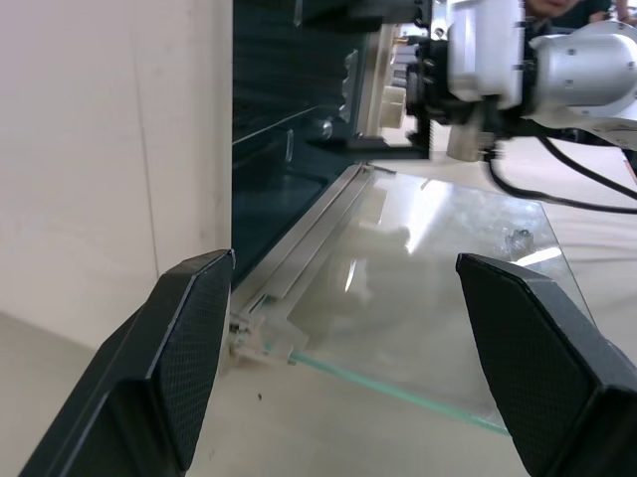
* **distance from camera to the point at (152, 80):** 108 mm
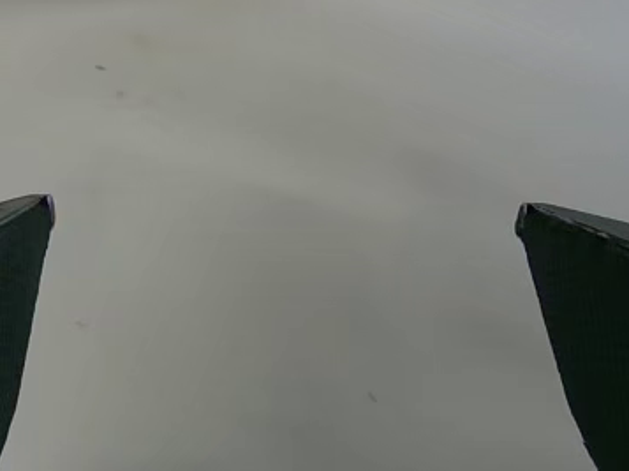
* **distance from camera to the point at (6, 394):** 80 mm
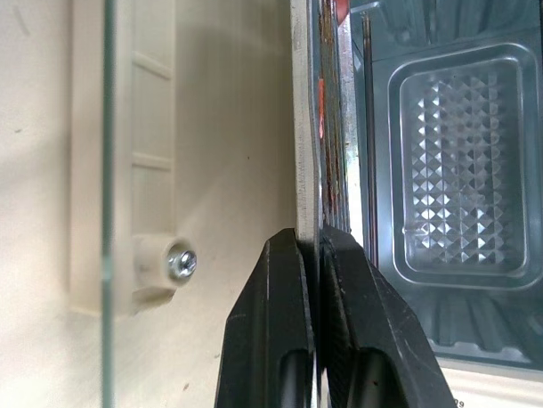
* **distance from camera to the point at (337, 243):** 77 mm
